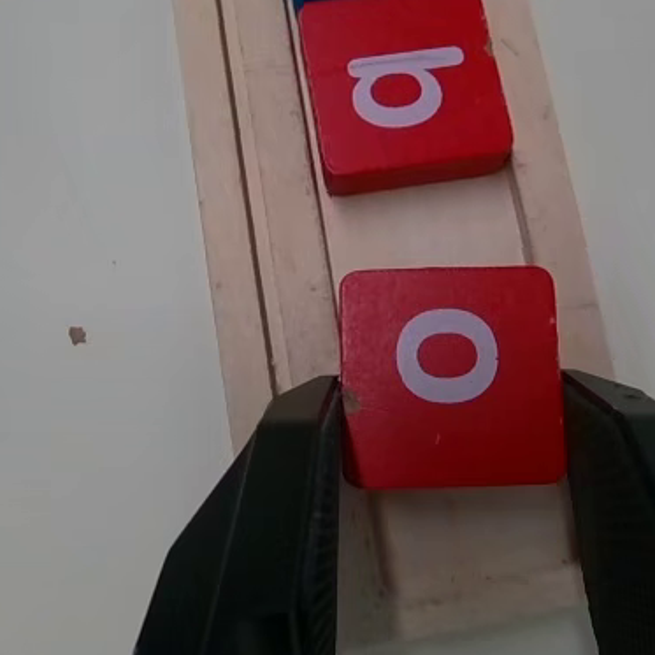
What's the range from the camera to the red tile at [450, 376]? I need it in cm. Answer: About 9.3 cm
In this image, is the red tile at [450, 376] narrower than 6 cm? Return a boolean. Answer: True
